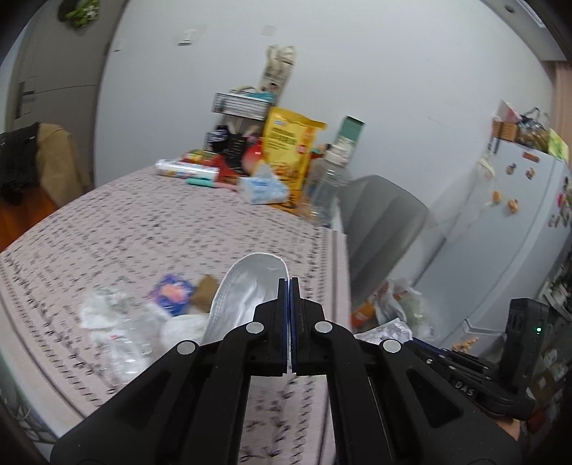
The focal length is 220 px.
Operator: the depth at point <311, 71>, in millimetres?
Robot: I'd say 828 millimetres.
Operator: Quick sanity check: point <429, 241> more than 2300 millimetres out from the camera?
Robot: nope
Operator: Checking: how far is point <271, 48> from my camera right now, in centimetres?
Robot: Maybe 65.1 centimetres.
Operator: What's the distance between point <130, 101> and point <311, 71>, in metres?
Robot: About 1.180 metres, straight-line.
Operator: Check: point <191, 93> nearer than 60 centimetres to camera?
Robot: nope
